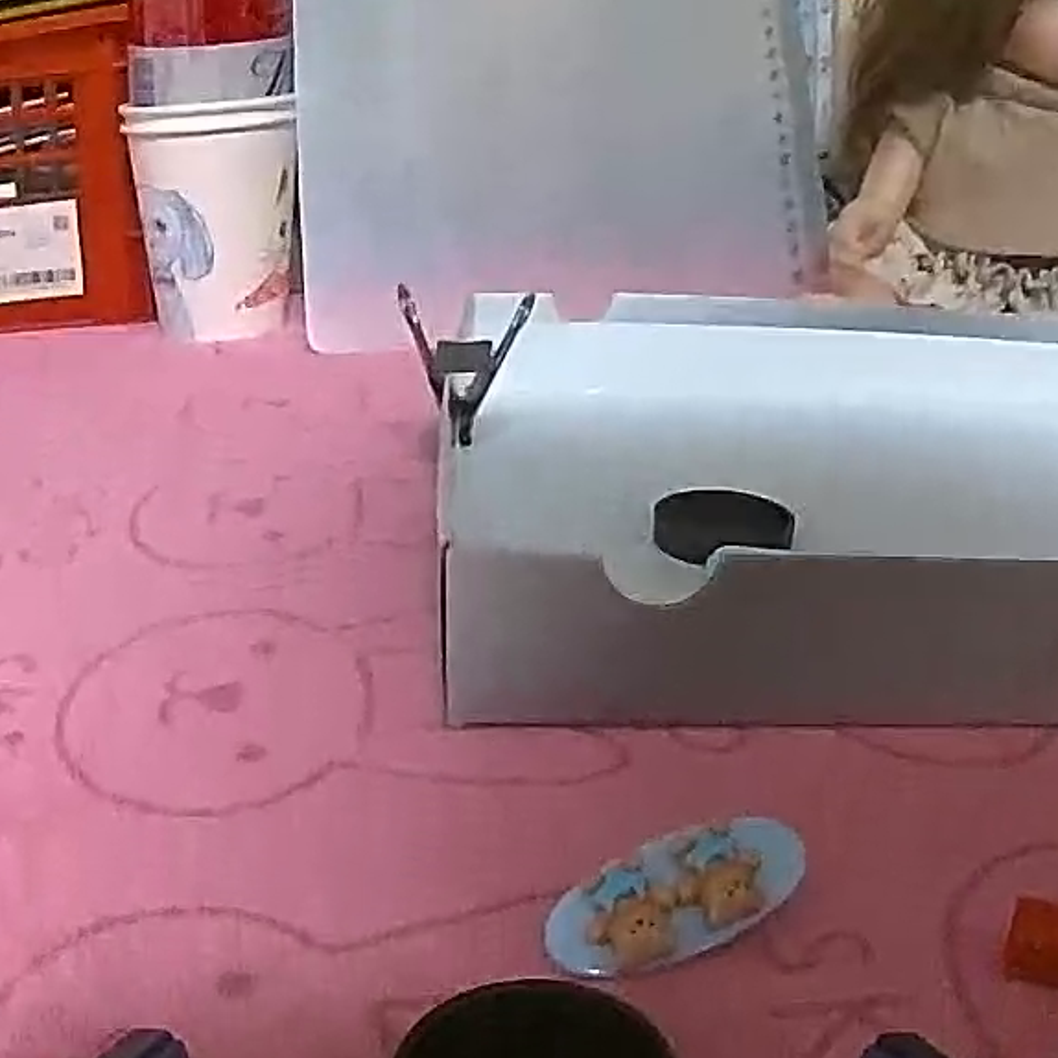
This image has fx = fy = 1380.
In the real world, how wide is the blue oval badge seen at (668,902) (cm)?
The real width of the blue oval badge seen at (668,902) is roughly 1.8 centimeters.
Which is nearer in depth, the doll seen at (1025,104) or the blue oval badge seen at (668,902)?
Of the doll seen at (1025,104) and the blue oval badge seen at (668,902), the one in front from the camera's view is the blue oval badge.
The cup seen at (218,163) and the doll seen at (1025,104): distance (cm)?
Measured in 3D, the distance from the cup seen at (218,163) to the doll seen at (1025,104) is 34.5 centimeters.
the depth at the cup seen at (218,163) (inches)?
The cup seen at (218,163) has a depth from the camera of 20.0 inches.
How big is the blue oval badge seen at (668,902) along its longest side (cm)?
Judging from the image, the blue oval badge seen at (668,902) is about 4.1 centimeters long.
